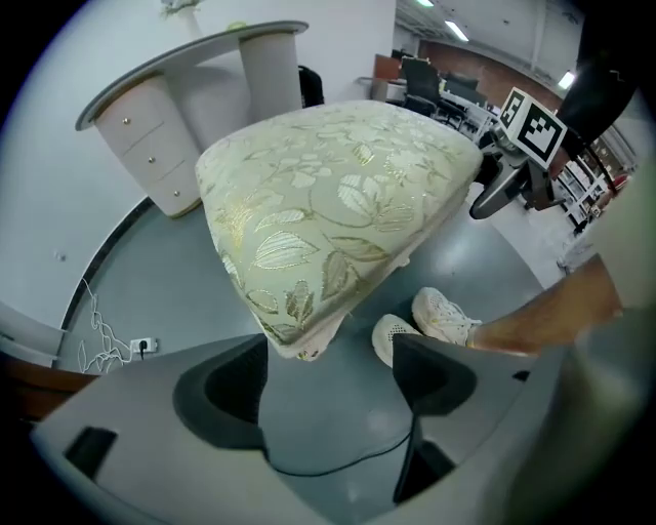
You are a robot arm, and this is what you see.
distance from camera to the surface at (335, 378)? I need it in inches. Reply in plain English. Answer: Close to 15.1 inches.
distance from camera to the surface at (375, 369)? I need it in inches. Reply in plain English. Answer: Close to 15.6 inches.
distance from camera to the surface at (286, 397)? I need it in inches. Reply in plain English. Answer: Close to 14.0 inches.
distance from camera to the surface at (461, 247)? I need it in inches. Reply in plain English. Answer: Close to 24.1 inches.
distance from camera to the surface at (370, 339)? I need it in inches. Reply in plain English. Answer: Close to 17.5 inches.
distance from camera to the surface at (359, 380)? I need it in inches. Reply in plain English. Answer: Close to 15.0 inches.
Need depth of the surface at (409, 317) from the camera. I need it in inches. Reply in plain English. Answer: 18.8 inches.
